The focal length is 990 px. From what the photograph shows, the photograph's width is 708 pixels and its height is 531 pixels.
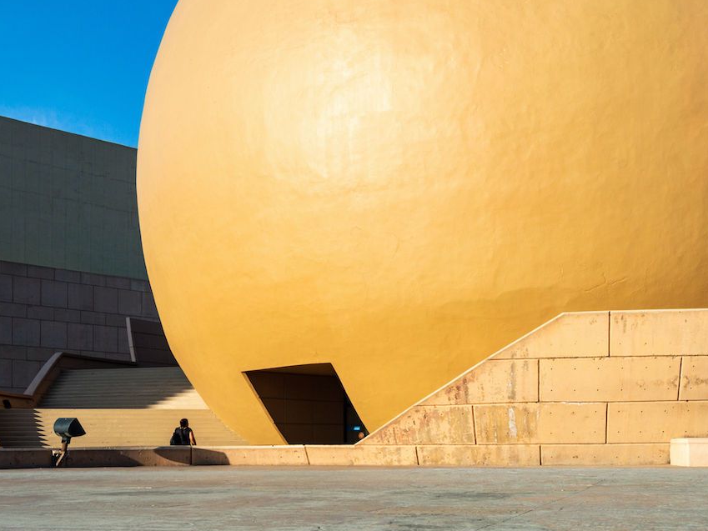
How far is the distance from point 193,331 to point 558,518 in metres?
12.8

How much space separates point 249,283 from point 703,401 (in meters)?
6.96

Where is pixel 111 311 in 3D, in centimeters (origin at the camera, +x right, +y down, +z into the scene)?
(-822, 155, 3340)

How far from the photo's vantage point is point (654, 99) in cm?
1319

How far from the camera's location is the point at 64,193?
39611mm

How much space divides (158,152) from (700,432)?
396 inches

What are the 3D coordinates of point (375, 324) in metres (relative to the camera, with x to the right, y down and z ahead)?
(0.31, 0.86, 14.35)

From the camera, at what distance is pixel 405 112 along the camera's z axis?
13.7m

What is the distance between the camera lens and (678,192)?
13245 mm

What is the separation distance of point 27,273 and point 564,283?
2190cm

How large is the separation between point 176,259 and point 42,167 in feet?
79.5

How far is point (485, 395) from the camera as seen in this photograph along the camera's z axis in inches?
482

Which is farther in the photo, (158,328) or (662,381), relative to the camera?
(158,328)

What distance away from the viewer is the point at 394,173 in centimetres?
1379

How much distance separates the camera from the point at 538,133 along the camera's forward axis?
13.2m

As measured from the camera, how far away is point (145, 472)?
37.9 ft

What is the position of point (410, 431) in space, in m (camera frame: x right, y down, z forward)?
(0.72, 2.10, 12.53)

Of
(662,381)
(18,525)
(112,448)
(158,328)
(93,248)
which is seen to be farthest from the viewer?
(93,248)

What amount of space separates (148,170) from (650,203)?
8844mm

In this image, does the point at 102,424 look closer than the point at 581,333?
No

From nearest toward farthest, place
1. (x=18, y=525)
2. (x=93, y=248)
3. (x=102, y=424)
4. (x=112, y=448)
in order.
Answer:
(x=18, y=525)
(x=112, y=448)
(x=102, y=424)
(x=93, y=248)

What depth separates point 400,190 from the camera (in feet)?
45.2

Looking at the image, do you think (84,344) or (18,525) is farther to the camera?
(84,344)
